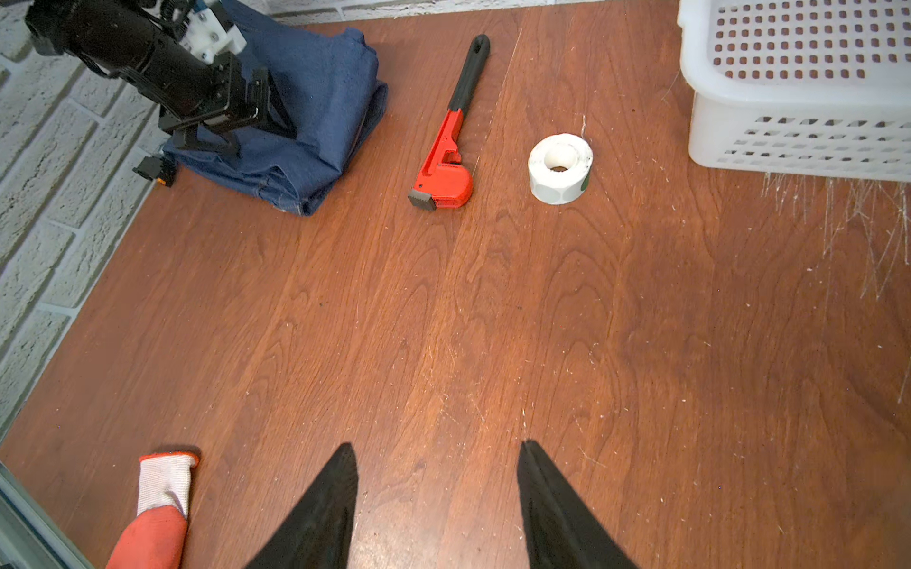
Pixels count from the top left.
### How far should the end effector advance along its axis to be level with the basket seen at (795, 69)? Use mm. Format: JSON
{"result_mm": 253}

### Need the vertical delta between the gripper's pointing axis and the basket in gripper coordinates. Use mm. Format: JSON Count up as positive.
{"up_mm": 113}

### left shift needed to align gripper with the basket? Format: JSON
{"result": false}

